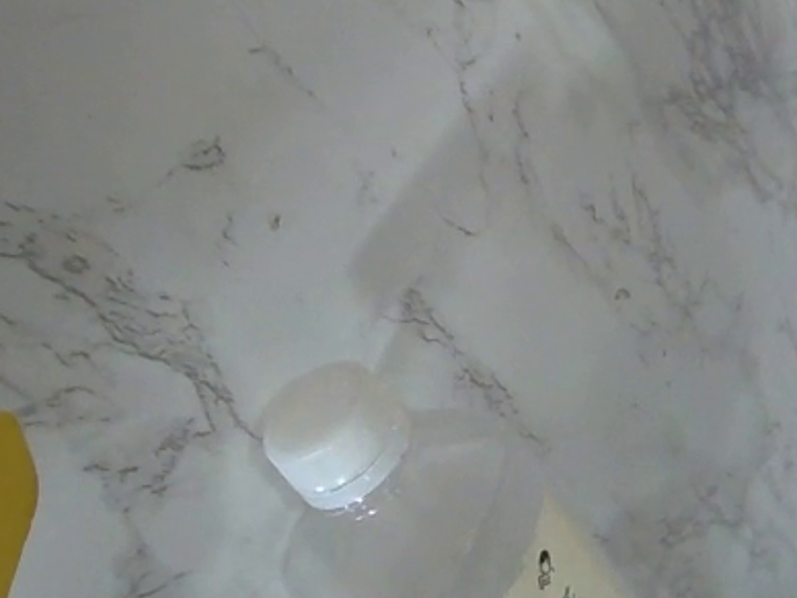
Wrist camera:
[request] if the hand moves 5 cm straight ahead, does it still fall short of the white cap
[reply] Yes
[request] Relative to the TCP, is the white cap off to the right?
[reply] No
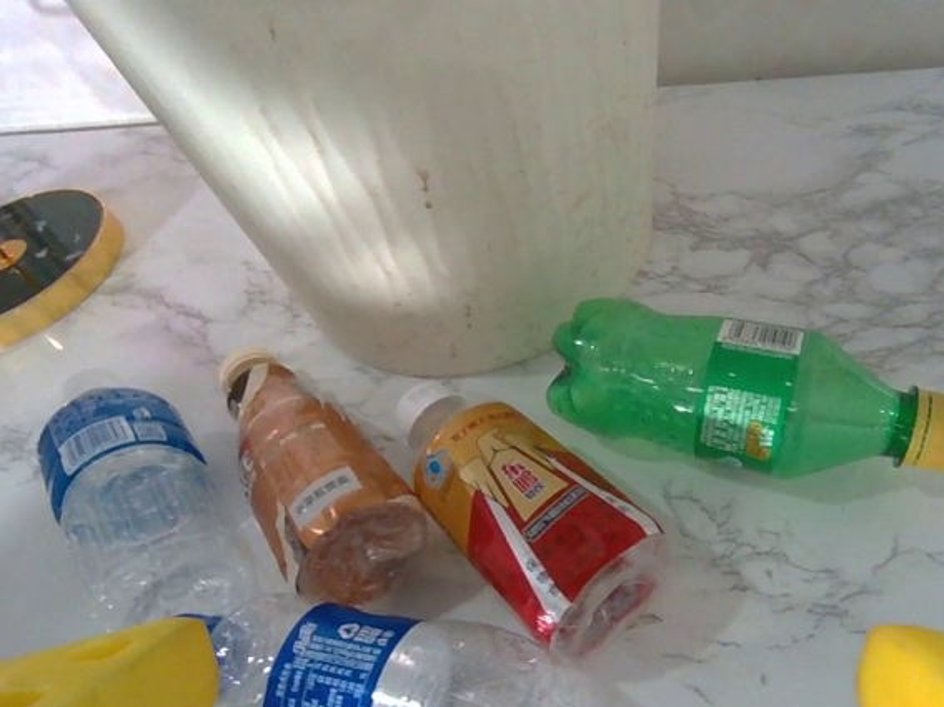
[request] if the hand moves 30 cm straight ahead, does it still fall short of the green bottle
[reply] No
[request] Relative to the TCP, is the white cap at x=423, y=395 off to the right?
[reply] No
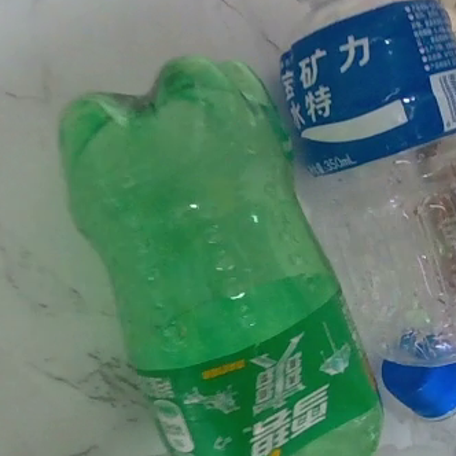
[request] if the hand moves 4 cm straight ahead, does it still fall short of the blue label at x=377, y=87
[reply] Yes
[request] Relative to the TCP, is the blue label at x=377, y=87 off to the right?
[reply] Yes
